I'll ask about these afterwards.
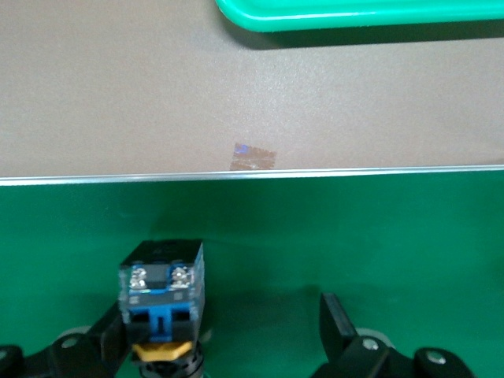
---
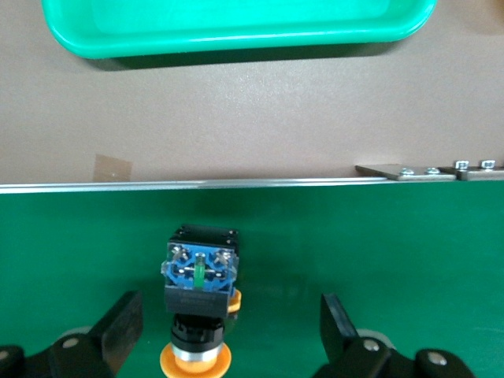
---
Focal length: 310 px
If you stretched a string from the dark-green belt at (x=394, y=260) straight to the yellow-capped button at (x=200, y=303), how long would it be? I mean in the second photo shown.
11.1 centimeters.
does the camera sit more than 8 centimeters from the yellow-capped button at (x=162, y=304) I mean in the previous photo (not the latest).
Yes.
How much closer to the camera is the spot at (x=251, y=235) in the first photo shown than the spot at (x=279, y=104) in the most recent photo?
7.8 centimeters.
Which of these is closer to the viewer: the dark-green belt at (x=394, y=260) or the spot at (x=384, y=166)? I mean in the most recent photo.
The dark-green belt at (x=394, y=260).
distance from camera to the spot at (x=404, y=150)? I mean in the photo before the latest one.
21.4 centimeters.
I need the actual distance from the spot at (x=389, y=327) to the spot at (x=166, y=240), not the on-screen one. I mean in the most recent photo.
14.3 centimeters.
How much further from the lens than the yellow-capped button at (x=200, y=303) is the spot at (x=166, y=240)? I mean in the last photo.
3.0 centimeters.
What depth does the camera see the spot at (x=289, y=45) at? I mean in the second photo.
19.8 centimeters.
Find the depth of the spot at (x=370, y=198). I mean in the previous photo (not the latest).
14.7 centimeters.
